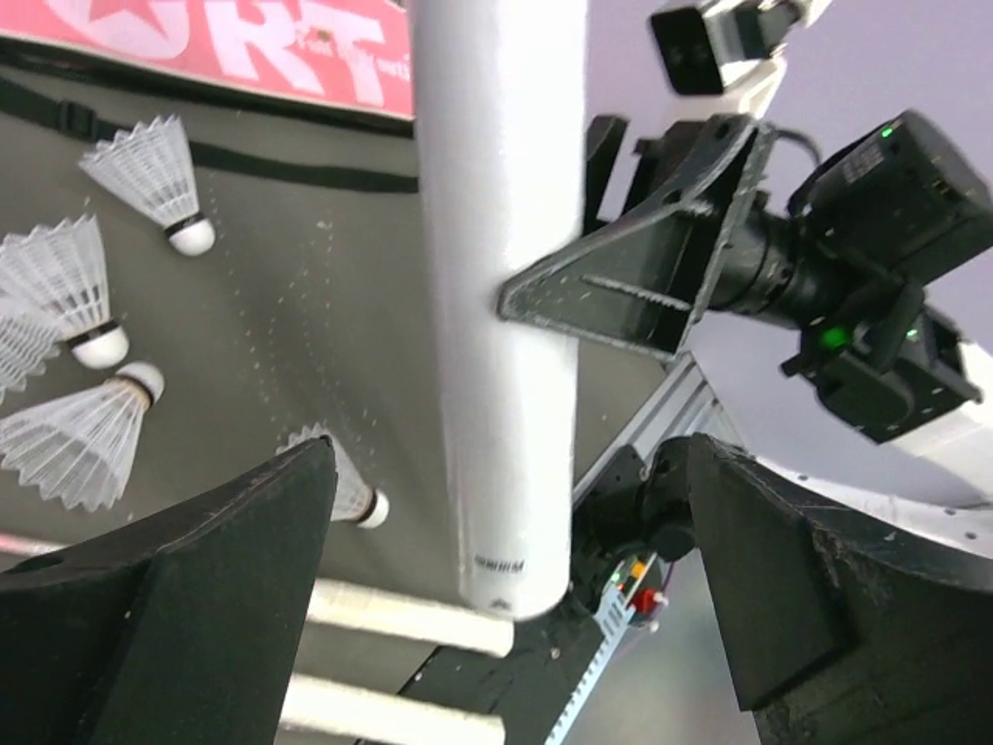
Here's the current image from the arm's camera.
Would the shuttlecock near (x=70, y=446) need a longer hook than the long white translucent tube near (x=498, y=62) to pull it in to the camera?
Yes.
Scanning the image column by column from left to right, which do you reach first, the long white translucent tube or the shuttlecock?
The shuttlecock.
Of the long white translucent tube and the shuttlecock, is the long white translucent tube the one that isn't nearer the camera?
No.
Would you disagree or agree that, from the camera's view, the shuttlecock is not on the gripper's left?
Disagree.
